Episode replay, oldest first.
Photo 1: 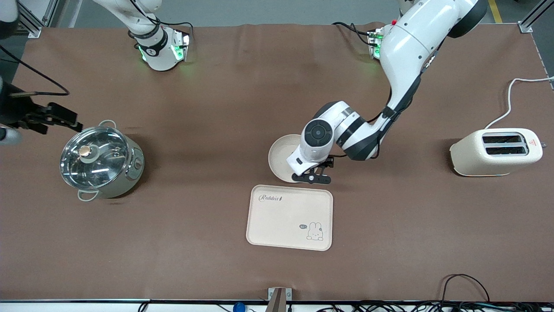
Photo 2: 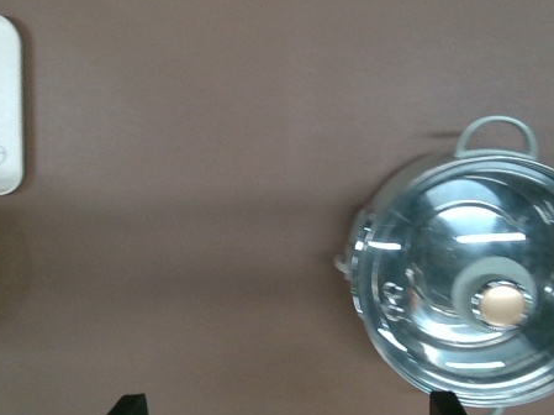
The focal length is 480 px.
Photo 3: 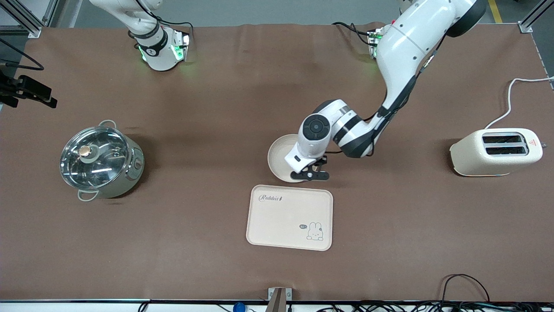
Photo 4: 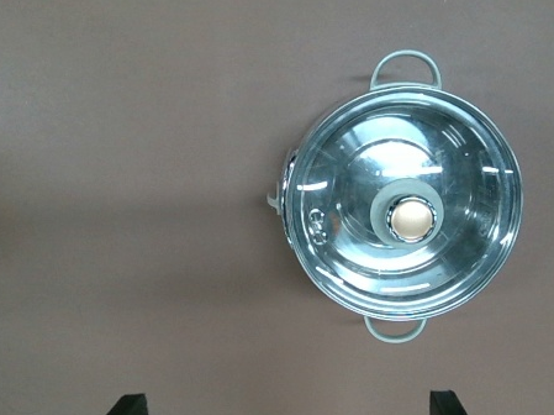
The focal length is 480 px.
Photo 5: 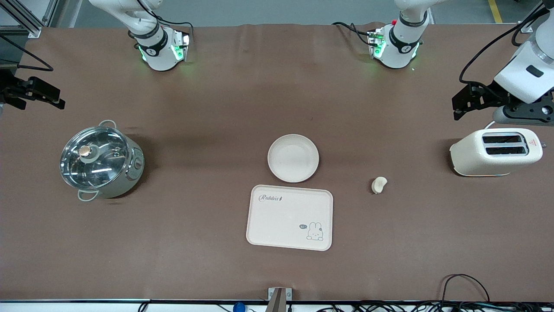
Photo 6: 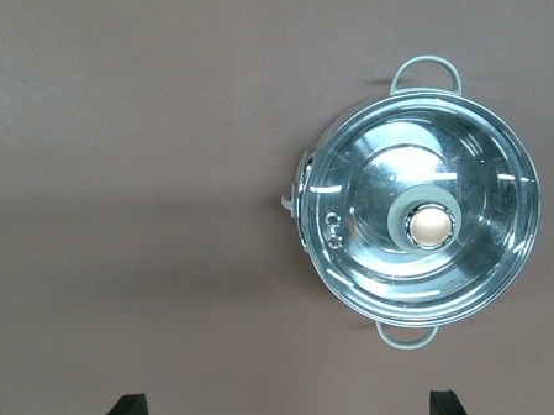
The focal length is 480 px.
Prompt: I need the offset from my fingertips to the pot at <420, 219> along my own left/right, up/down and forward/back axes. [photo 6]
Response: right 0.103 meters, up 0.035 meters, forward 0.277 meters

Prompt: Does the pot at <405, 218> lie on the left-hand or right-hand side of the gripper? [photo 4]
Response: right

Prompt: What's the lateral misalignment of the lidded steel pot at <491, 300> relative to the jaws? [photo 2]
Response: right 0.155 meters

